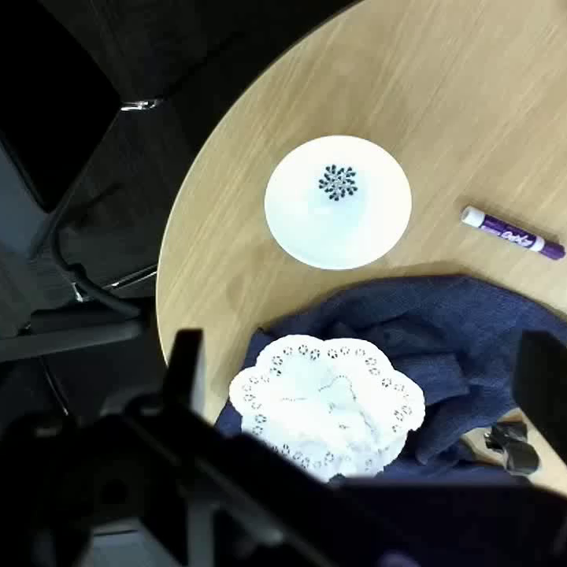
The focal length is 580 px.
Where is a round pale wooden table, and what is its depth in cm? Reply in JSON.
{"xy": [229, 198], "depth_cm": 66.2}
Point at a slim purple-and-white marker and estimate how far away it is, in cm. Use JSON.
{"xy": [513, 233], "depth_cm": 62.1}
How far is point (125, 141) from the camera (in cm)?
143.5
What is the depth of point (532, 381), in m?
0.15
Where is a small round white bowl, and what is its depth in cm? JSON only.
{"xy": [339, 231], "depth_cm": 64.3}
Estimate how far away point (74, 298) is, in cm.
170.3
